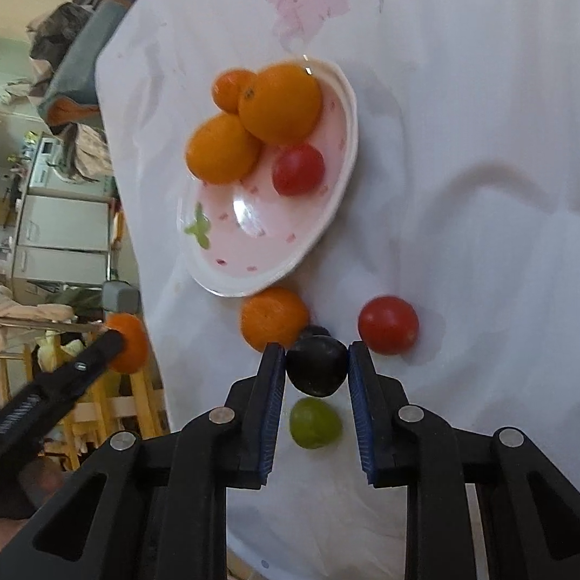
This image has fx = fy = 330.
**Question:** Suppose someone at the camera is told the red fruit at (x=388, y=325) is rightward of the small orange at (x=274, y=318). Were they told the truth?
**Answer:** Yes

**Question:** Which way should I push the red fruit at (x=388, y=325) to get it closer to the small orange at (x=274, y=318): left or right, from the camera's view?
**Answer:** Left

